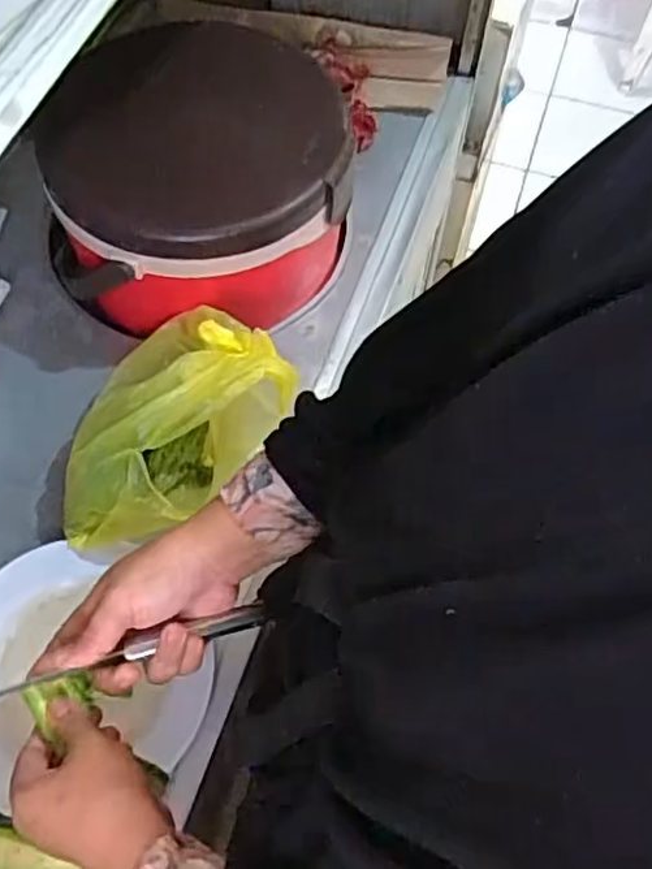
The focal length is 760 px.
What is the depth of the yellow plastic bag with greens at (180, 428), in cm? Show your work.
Edges: (267, 333), (66, 540)
Physical span: about 24.9 cm
Span in the image = sqrt((267 - 66)^2 + (540 - 333)^2) = 289 px
Depth = focal length * physical span / span in the image = 760 * 24.9 / 289 = 65.5 cm
